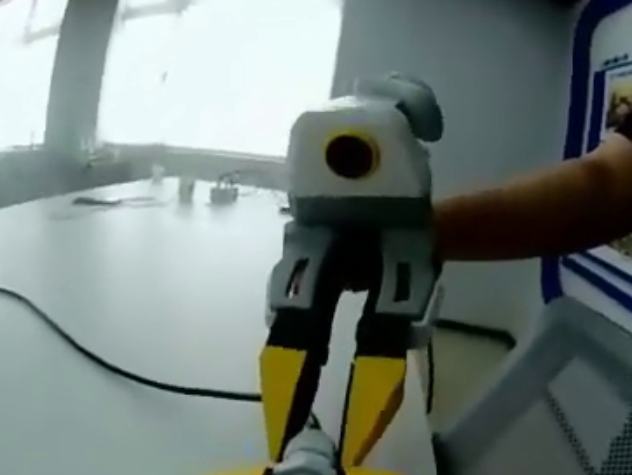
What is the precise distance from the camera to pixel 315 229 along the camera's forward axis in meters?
0.205

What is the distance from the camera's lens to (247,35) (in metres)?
2.296

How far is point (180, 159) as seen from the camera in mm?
2510

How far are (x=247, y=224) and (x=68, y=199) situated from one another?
27.10 inches

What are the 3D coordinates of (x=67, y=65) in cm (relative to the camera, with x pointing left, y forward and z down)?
(206.8, 240.4, -159.7)

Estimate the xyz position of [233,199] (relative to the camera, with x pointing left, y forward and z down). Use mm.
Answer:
(314, 1388, -149)

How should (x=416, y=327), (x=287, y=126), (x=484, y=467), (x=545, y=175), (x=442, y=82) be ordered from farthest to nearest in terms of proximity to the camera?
(x=287, y=126) → (x=442, y=82) → (x=545, y=175) → (x=484, y=467) → (x=416, y=327)

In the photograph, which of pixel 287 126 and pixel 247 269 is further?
pixel 287 126

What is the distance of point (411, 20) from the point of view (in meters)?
2.103

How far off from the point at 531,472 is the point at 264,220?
0.977m

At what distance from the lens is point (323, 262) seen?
0.187m

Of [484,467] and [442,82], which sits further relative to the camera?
[442,82]

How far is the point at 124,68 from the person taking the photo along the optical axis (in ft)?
7.978

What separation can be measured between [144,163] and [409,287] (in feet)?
9.233

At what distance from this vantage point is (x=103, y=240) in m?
0.689

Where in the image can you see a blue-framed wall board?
(625, 93)

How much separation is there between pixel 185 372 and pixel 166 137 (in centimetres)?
256.5

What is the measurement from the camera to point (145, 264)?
1.916ft
